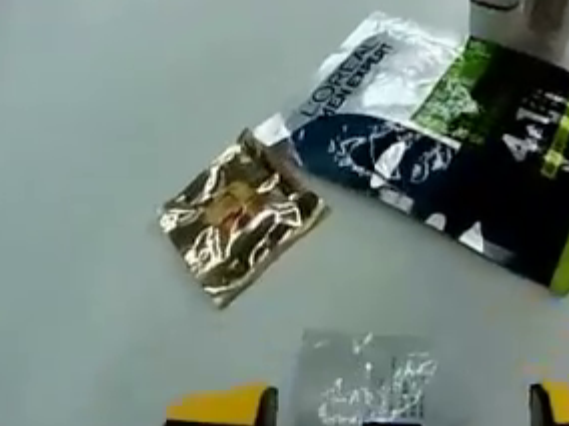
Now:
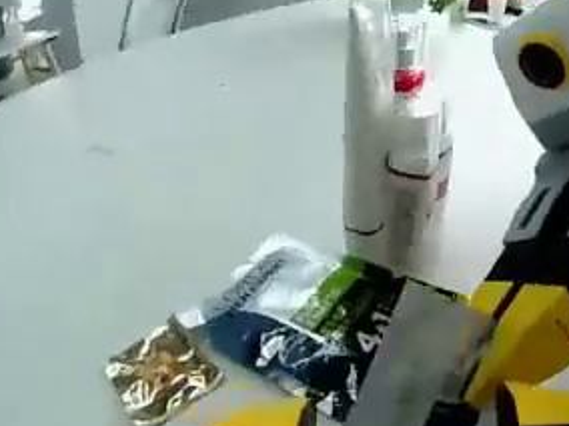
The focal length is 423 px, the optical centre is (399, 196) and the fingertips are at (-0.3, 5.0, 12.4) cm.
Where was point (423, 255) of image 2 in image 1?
out of view
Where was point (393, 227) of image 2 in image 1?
[536, 2]
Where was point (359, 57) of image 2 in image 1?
out of view
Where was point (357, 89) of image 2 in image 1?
out of view
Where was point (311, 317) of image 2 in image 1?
[438, 115]
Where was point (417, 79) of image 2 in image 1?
out of view
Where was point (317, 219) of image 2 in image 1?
out of view
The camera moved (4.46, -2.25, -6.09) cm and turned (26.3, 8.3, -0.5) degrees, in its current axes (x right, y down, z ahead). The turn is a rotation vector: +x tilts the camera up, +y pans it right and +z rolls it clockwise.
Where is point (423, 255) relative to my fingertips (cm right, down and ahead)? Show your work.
Match in image 1: out of view, so can't triangulate
Depth by eye ~ 30.1 cm
Right of the camera = (x - centre x) * depth / focal length = (423 - 399) * 30.1 / 423 = 1.7 cm
Down from the camera = (y - centre y) * depth / focal length = (255 - 196) * 30.1 / 423 = 4.2 cm
From the fingertips = (right, down, depth) - fingertips = (1.7, 4.2, 30.1) - (-0.3, 5.0, 12.4) = (2.0, -0.8, 17.7) cm
Would closing now pinch that exact spot? no
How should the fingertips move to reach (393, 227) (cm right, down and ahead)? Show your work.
Match in image 1: (536, 2)
Lens distortion: too large to triangulate
Depth by eye ~ 28.4 cm
Right of the camera = (x - centre x) * depth / focal length = (393 - 399) * 28.4 / 423 = -0.4 cm
Down from the camera = (y - centre y) * depth / focal length = (227 - 196) * 28.4 / 423 = 2.1 cm
From the fingertips = (right, down, depth) - fingertips = (-0.4, 2.1, 28.4) - (-0.3, 5.0, 12.4) = (-0.1, -2.9, 16.0) cm
Would closing now pinch that exact spot? no
